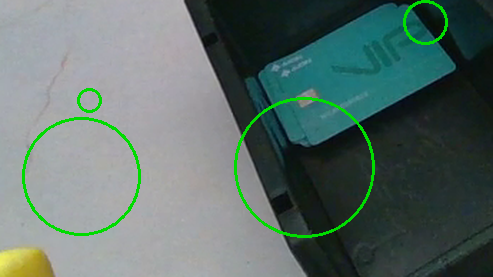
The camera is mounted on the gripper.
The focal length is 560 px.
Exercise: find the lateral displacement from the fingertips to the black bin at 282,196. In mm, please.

The left-right offset of the black bin at 282,196 with respect to the end effector is 18 mm left.

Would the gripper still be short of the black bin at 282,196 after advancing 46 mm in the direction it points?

Yes

